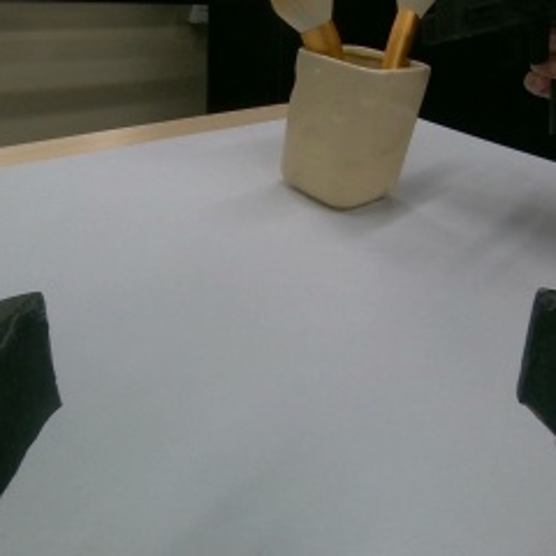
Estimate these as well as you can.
### Would the robot find the cup narrow enough for its fingers, which open to 19cm? (Y/N)
Y

### Measured from the camera's view, what's the offset of the brush near (316, 28) from the cup near (353, 110) in left/right, up/down and forward/back? (in cm)
3 to the left, 6 up, 1 forward

